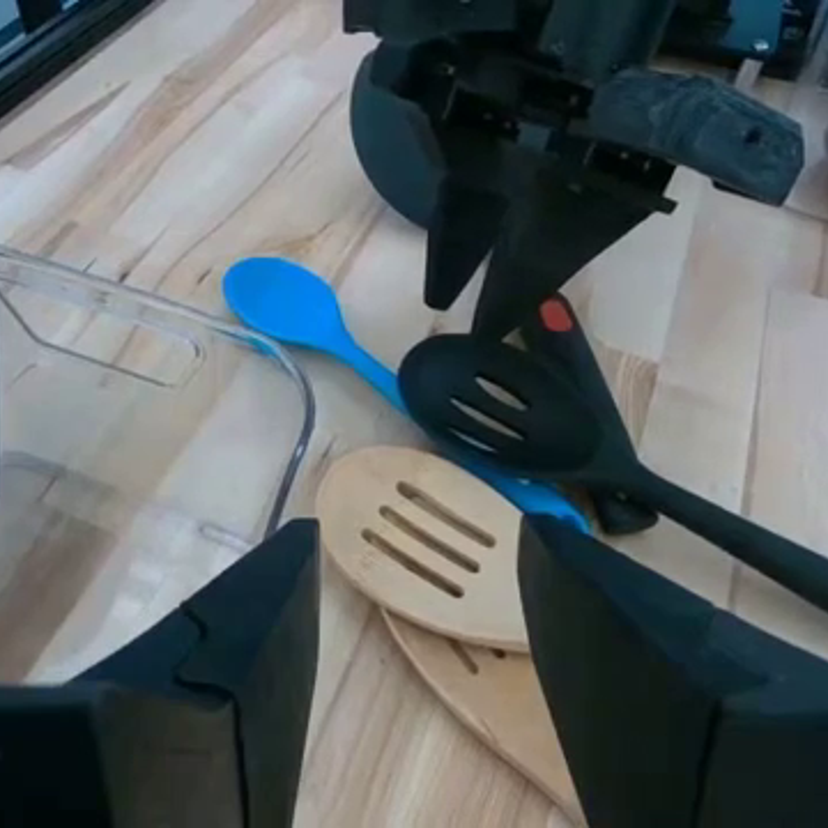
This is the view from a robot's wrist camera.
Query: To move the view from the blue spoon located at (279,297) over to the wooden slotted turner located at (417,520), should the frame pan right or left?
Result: Right.
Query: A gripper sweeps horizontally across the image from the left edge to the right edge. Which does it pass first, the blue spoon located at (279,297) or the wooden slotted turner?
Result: The blue spoon.
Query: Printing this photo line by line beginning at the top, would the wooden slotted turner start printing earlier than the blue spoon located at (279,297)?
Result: No.
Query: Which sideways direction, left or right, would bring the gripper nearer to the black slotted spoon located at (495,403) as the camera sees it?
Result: Right.
